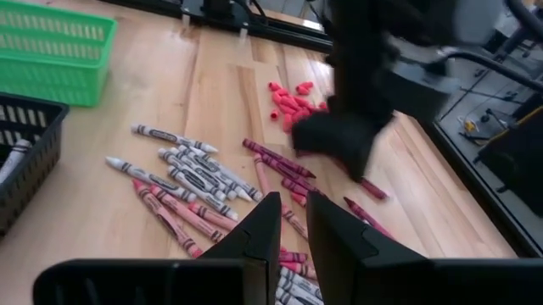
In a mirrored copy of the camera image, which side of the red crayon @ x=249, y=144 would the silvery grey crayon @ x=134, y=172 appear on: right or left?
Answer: right
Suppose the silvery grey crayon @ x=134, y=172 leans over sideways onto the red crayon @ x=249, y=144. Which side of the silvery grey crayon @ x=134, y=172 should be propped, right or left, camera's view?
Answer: right
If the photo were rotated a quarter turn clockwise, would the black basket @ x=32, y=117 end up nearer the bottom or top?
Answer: top
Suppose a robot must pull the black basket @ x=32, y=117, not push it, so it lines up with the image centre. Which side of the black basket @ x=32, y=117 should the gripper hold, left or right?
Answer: right
